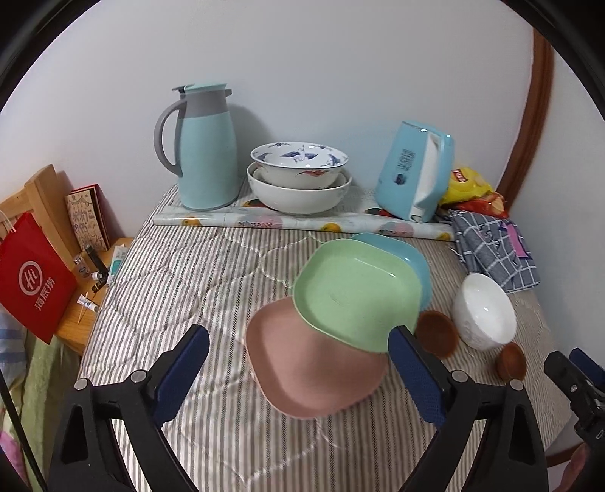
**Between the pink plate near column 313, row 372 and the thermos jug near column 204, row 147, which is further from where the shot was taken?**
The thermos jug is further.

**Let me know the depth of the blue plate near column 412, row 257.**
Maybe 35.3 centimetres.

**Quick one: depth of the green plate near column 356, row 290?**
28.1 centimetres, roughly.

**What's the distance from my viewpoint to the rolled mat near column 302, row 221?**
About 39.1 centimetres.

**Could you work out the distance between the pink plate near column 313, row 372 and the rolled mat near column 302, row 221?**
My estimate is 24.5 centimetres.

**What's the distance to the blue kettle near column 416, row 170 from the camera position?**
Estimated at 37.4 centimetres.

